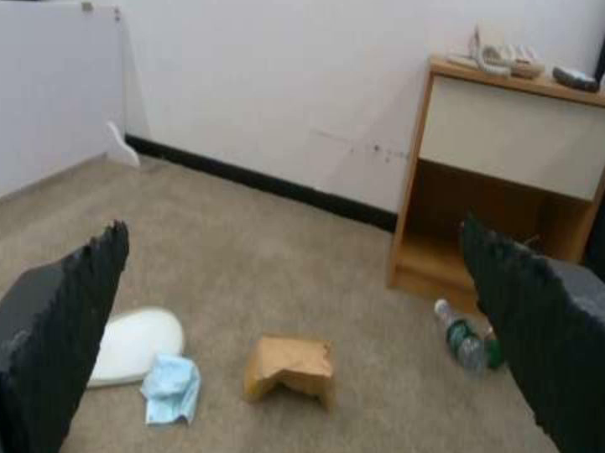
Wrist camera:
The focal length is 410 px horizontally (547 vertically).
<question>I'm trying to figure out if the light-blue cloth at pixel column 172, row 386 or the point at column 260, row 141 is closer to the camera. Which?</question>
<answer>From the camera's viewpoint, the closer of the light-blue cloth at pixel column 172, row 386 and the point at column 260, row 141 is the light-blue cloth at pixel column 172, row 386.</answer>
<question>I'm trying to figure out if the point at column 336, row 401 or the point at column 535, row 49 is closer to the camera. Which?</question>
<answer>From the camera's viewpoint, the closer of the point at column 336, row 401 and the point at column 535, row 49 is the point at column 336, row 401.</answer>
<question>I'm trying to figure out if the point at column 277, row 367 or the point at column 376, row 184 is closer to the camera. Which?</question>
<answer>From the camera's viewpoint, the closer of the point at column 277, row 367 and the point at column 376, row 184 is the point at column 277, row 367.</answer>
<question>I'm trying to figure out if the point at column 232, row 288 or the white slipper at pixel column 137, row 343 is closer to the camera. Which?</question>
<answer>From the camera's viewpoint, the closer of the point at column 232, row 288 and the white slipper at pixel column 137, row 343 is the white slipper at pixel column 137, row 343.</answer>
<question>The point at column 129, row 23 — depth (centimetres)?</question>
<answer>From the lens, the point at column 129, row 23 is about 146.5 cm away.</answer>
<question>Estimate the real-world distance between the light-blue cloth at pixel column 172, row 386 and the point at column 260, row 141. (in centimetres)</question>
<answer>The direct distance between the light-blue cloth at pixel column 172, row 386 and the point at column 260, row 141 works out to 87.4 cm.</answer>
